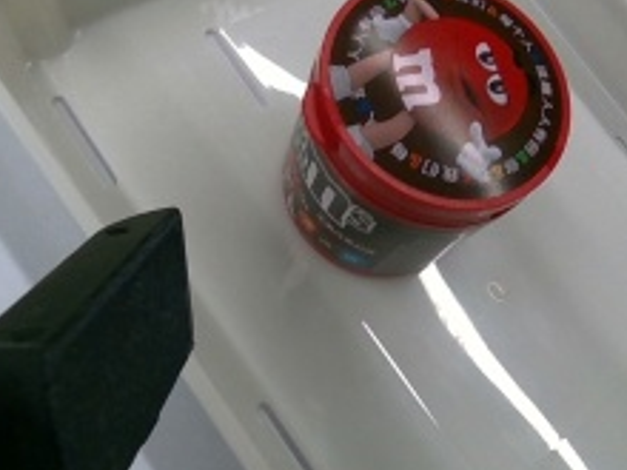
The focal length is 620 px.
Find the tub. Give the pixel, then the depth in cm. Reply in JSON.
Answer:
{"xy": [420, 121], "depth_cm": 13.8}

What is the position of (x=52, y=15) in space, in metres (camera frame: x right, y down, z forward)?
(-0.079, -0.067, 0.193)

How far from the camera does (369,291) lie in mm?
205

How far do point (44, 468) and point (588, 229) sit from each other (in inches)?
8.20

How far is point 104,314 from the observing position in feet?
0.241

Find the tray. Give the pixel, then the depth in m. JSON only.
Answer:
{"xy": [52, 24], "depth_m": 0.195}

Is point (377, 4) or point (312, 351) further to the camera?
point (312, 351)

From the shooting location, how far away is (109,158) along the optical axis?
202 millimetres

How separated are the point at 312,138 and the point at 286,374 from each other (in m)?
0.079

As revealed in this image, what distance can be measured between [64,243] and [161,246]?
119 mm

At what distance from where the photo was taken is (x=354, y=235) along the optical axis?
17.0 centimetres

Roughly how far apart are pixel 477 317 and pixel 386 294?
0.033 metres

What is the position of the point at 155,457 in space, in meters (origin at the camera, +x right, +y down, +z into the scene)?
(-0.043, 0.062, 0.183)

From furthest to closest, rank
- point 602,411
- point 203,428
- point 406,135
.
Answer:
point 602,411
point 203,428
point 406,135

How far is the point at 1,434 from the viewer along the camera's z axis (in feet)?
0.217

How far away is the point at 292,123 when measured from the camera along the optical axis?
0.216 meters

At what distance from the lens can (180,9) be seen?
0.723 ft

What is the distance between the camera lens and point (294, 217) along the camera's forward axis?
0.648 feet

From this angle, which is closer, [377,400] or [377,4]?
[377,4]
